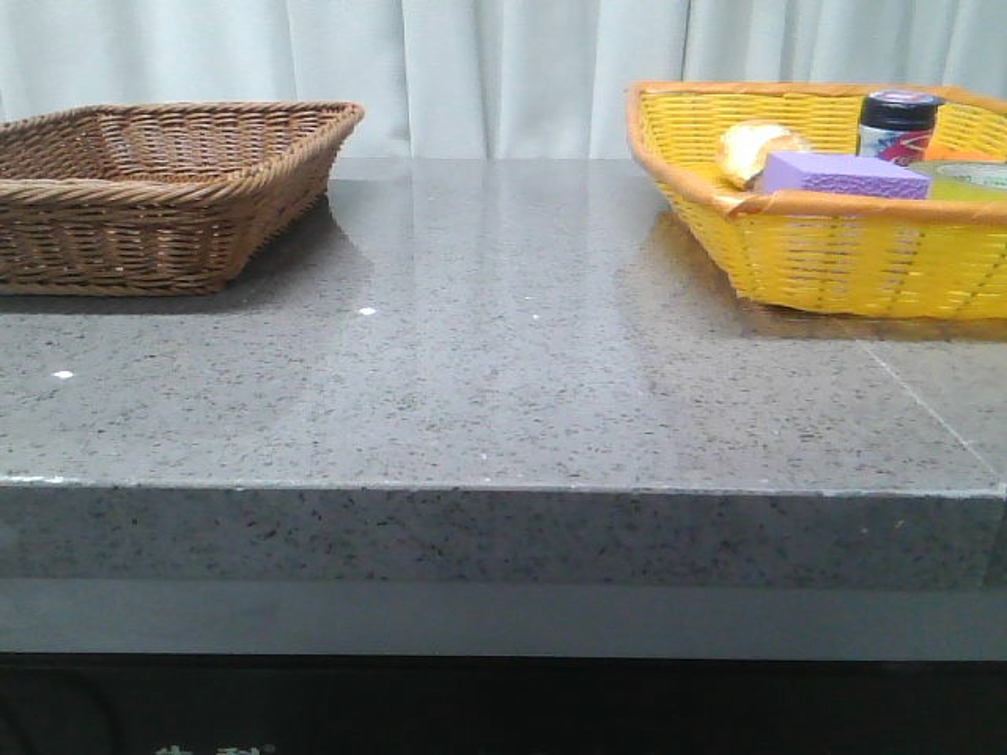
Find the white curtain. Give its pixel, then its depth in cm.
(428, 79), 79.8 cm
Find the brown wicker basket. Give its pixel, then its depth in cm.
(274, 159), 66.9 cm
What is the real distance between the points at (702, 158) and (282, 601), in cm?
53.0
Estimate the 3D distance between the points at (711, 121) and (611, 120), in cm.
17.0
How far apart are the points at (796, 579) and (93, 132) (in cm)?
64.5
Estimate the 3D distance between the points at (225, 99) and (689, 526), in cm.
76.5
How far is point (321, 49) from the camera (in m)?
0.79
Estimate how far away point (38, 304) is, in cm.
41.0
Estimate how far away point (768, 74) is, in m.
0.82
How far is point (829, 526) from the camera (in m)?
0.25
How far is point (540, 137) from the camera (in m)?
0.83
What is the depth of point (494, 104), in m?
0.84
